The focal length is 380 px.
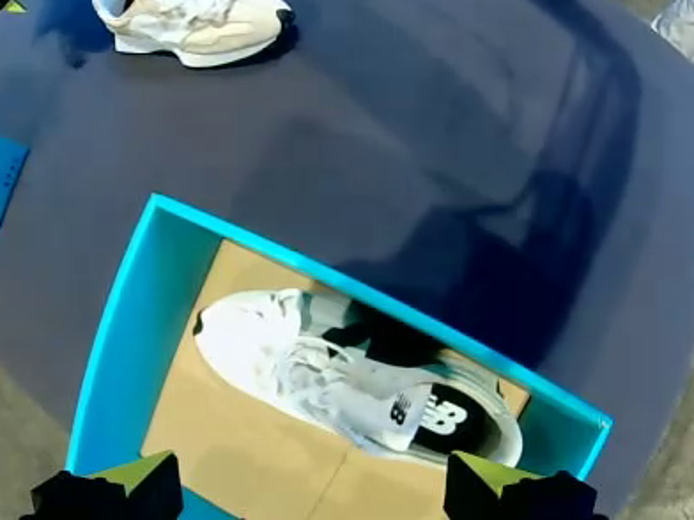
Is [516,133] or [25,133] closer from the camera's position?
[516,133]

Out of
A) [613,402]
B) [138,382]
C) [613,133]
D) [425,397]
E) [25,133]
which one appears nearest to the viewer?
[425,397]

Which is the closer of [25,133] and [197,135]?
[197,135]

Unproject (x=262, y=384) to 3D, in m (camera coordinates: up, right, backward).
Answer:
(-0.097, -0.066, -0.276)

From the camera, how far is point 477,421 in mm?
291

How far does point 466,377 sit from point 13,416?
64.0 cm

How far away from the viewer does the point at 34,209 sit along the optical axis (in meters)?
0.406

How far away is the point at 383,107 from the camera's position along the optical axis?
1.268 feet

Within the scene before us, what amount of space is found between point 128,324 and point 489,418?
29.9 cm

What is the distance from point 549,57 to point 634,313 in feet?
1.093

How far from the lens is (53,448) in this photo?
363 millimetres

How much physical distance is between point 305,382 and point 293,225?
17.0 cm

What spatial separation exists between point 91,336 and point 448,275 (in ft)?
1.381

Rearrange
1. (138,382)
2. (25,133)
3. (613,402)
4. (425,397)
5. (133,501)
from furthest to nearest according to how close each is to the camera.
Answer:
1. (25,133)
2. (613,402)
3. (138,382)
4. (425,397)
5. (133,501)

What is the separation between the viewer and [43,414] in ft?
1.204

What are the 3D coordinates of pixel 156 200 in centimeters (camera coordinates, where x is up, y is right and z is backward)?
(4.6, -13.2, -23.9)

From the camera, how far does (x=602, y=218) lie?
359mm

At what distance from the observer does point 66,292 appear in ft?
1.264

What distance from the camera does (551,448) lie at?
9.95 inches

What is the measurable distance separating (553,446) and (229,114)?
47.0cm

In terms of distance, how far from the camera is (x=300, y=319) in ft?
0.913

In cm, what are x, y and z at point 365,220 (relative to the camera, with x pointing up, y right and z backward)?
(4.0, 1.9, -37.1)

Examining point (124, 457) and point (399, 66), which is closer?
point (124, 457)
